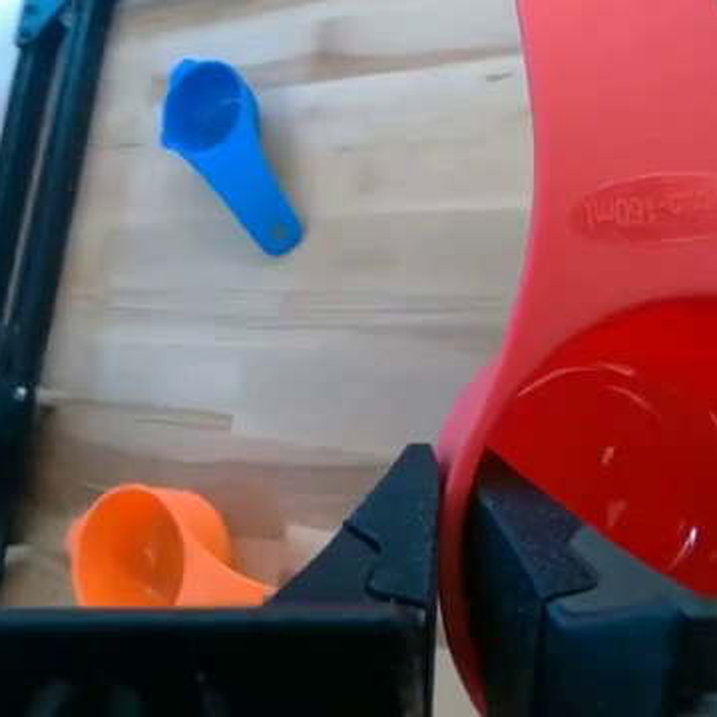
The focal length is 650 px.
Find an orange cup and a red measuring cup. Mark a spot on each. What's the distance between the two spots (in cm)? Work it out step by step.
Orange cup: at (150, 548), depth ≈ 38.0 cm
Red measuring cup: at (690, 395), depth ≈ 12.5 cm
Difference in the image plane ≈ 22.4 cm
Depth difference = 38.0 − 12.5 = 25.5 cm
Straight-line distance = √(difference in the image plane² + depth difference²) = √(22.4² + 25.5²) = 33.9 cm
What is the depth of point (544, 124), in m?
0.092
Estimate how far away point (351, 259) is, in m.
0.371
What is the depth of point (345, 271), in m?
0.371
